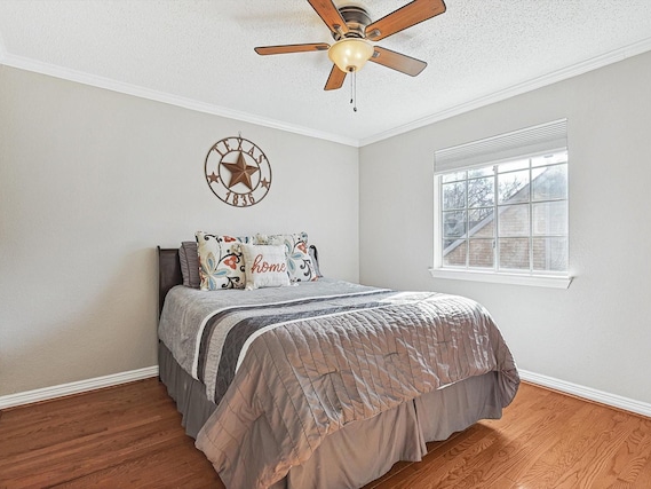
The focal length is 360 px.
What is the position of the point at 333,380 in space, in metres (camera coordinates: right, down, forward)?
(0.03, 0.55, 1.46)

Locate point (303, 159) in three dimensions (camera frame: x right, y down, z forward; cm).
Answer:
(-24, -94, 401)

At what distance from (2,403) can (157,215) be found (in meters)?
1.61

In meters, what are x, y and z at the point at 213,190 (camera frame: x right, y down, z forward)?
(-1.04, -0.50, 3.38)

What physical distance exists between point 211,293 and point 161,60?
5.43ft

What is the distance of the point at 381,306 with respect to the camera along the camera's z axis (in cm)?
195

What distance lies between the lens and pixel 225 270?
2.85 metres

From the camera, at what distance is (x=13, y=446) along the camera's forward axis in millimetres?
2016

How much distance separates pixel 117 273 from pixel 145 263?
0.22 metres

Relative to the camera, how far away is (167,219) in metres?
3.14

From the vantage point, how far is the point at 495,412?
214 centimetres

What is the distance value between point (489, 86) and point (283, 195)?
2.15 meters

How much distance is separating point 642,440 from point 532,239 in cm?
145

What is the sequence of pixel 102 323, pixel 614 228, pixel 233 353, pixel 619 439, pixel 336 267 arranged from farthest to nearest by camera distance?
pixel 336 267 > pixel 102 323 > pixel 614 228 > pixel 619 439 > pixel 233 353

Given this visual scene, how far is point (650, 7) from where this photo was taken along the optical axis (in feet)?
6.28

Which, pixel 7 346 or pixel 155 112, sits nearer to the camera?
pixel 7 346

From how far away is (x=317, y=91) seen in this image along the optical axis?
3.01 metres

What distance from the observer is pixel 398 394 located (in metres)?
1.59

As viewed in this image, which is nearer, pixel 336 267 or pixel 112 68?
pixel 112 68

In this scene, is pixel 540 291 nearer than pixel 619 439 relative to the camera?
No

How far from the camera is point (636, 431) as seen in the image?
2056 millimetres

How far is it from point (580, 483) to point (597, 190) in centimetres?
185

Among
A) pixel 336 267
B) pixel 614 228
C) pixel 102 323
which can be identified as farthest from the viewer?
pixel 336 267
